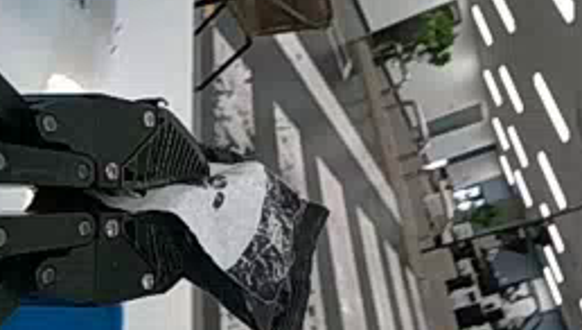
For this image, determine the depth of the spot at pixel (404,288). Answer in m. 5.71 m
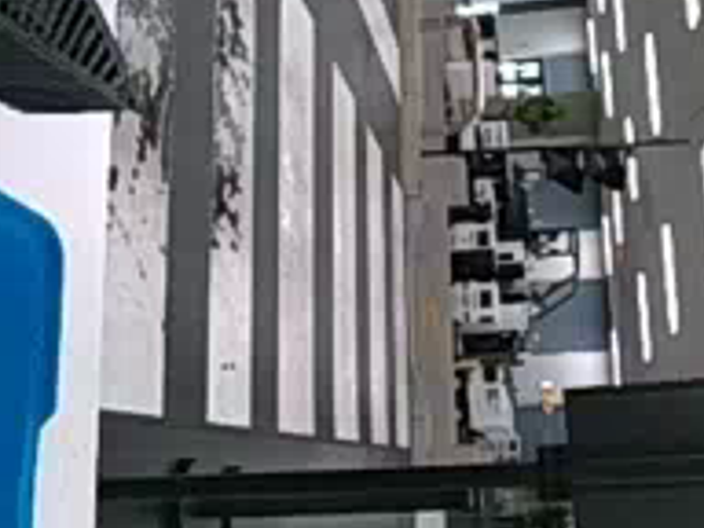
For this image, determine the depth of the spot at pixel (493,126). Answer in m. 7.29 m
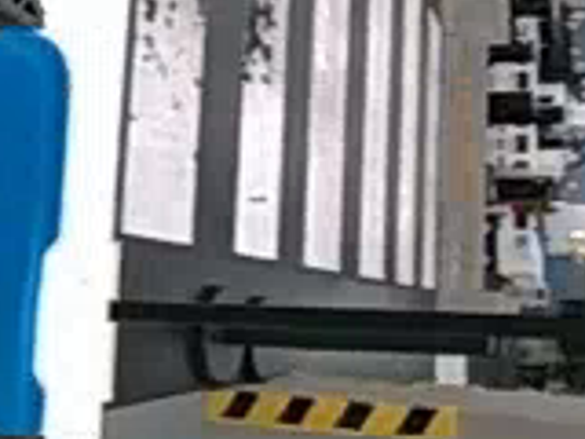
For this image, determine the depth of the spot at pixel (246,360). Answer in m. 2.78 m
